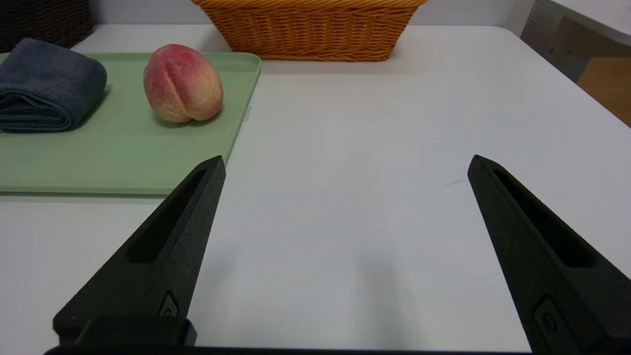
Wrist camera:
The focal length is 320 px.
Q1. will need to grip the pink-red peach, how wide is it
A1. About 2.7 in

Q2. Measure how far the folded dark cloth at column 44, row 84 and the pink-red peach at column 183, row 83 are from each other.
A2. About 5.5 in

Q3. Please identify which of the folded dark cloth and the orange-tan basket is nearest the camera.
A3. The folded dark cloth

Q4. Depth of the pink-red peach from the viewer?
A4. About 11.4 in

